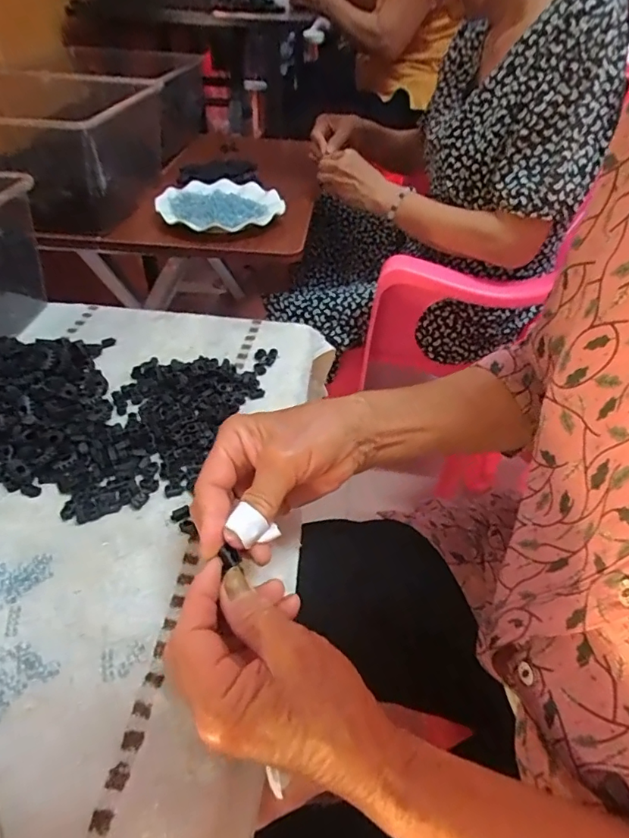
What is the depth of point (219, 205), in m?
0.774
